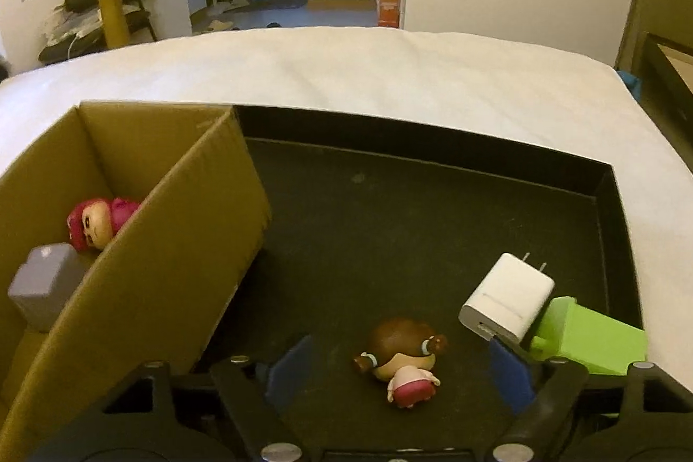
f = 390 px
Depth reading at the black tray in cm? Digits only.
Answer:
26.0
teleop here, will the white charger fit between the pads at 2.3cm open? Answer yes or no.
Answer:
No.
Which one is deeper in the image, the white charger or the green block?
Answer:
white charger
What distance is the brown-haired doll from the camera at in cm? Digits only.
Answer:
17.1
